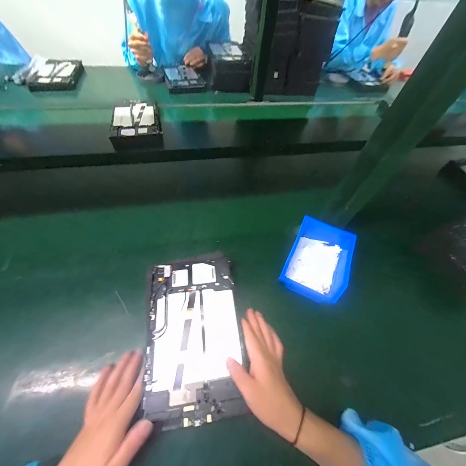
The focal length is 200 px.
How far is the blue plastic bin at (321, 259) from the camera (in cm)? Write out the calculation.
Opposite edges: (336, 227), (307, 298)
True size: about 15.1 cm
Apparent size = sqrt((336 - 307)^2 + (298 - 227)^2) = 77 px
Distance = focal length * true size / apparent size = 200 * 15.1 / 77 = 39.2 cm
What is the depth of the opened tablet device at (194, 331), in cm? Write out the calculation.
Opposite edges: (199, 255), (197, 427)
True size: about 28.4 cm
Apparent size = sqrt((199 - 197)^2 + (427 - 255)^2) = 172 px
Distance = focal length * true size / apparent size = 200 * 28.4 / 172 = 33.0 cm
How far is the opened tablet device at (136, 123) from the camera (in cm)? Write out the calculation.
Opposite edges: (109, 131), (162, 131)
True size: about 18.4 cm
Apparent size = 162 - 109 = 53 px
Distance = focal length * true size / apparent size = 200 * 18.4 / 53 = 69.4 cm
